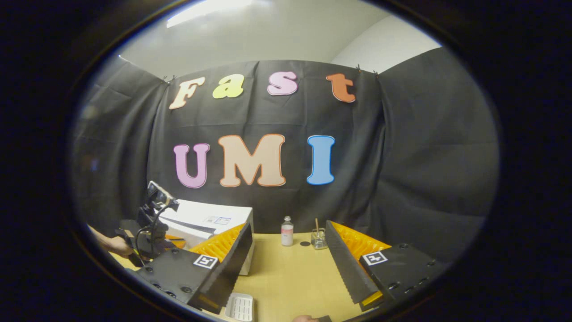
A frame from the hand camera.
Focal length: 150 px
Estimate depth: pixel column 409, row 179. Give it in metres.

around 0.573 m

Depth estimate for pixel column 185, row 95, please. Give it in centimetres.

around 75.8 cm

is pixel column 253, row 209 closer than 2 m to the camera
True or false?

true

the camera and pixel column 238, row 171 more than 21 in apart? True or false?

true

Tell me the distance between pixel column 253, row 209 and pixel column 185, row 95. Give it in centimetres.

around 106.8 cm

